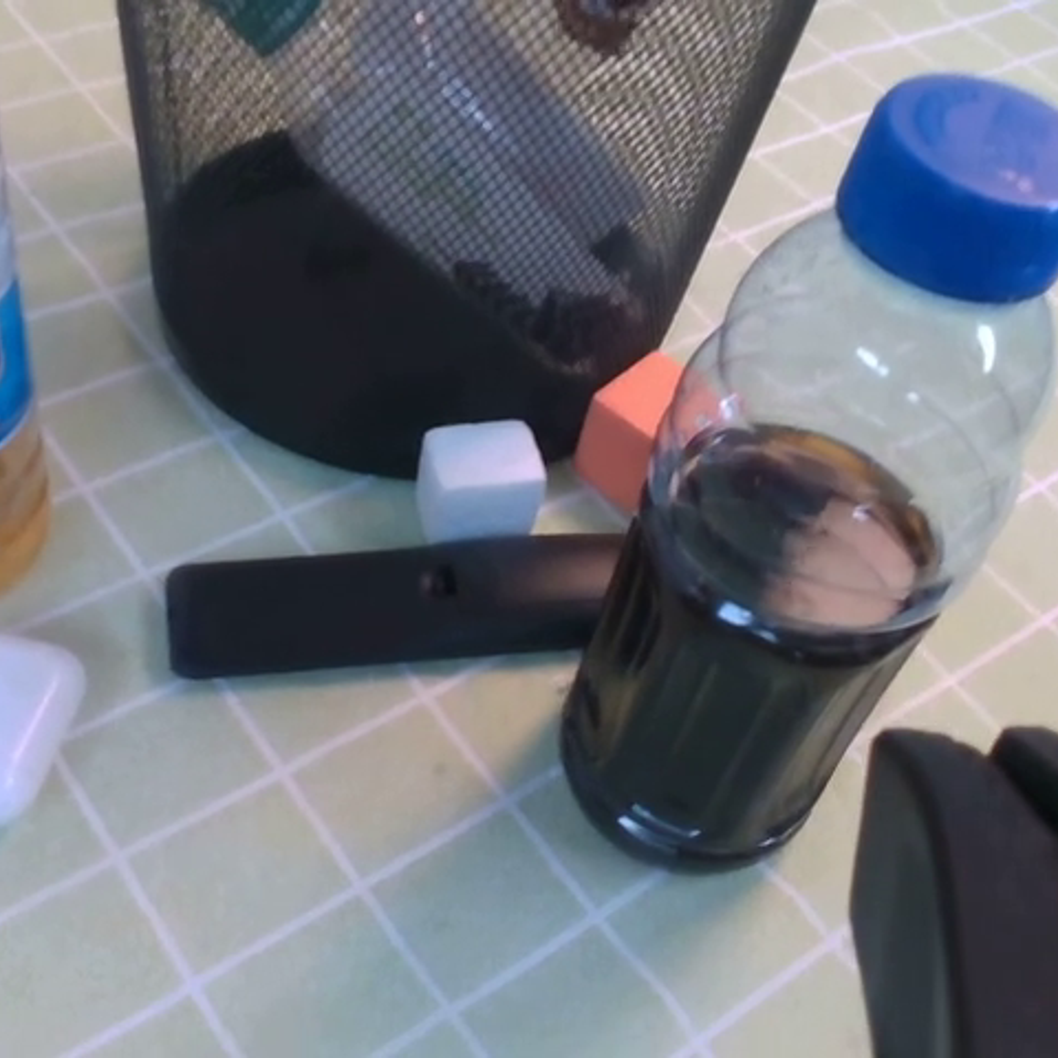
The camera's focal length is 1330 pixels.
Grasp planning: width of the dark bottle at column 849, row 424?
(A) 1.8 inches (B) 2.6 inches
B
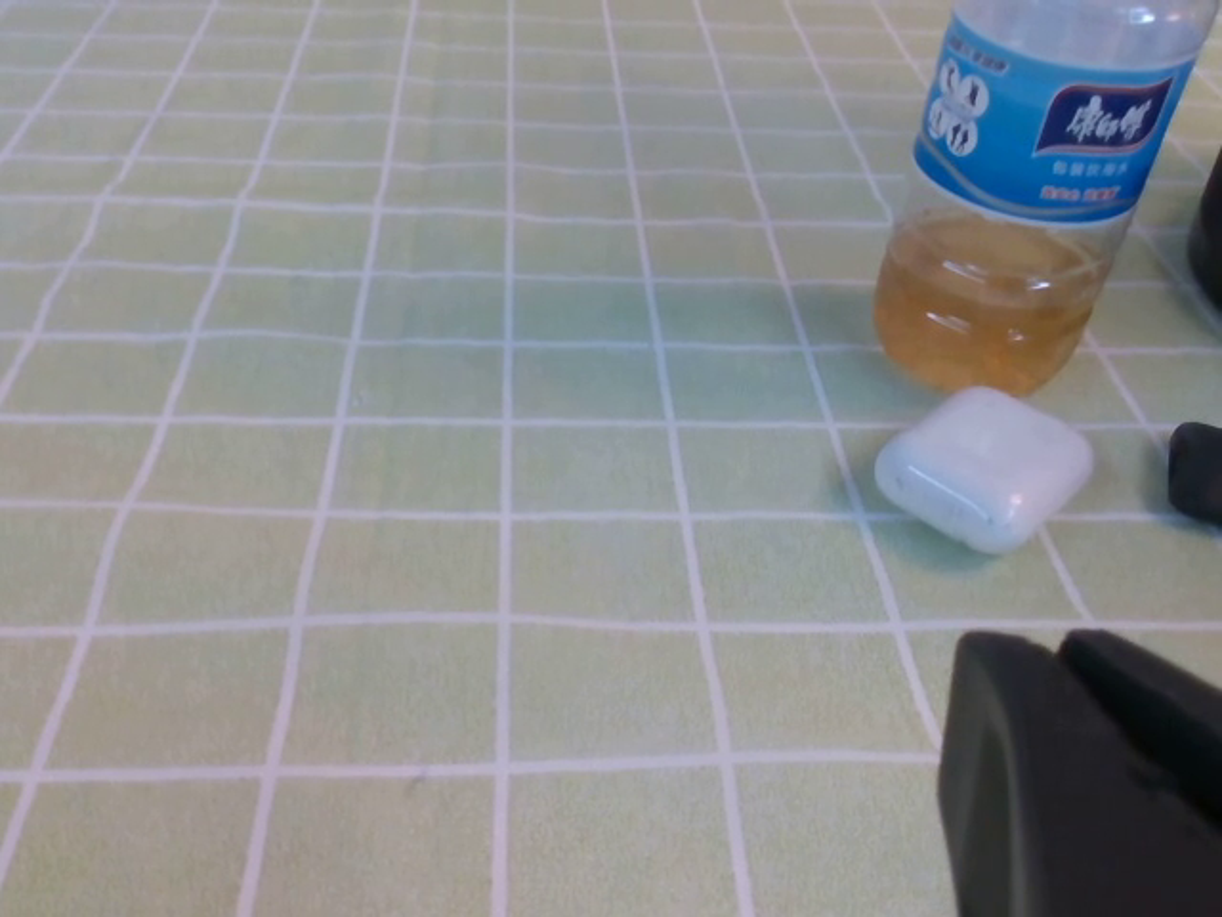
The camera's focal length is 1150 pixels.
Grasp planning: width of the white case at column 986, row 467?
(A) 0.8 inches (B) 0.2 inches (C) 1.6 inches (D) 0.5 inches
C
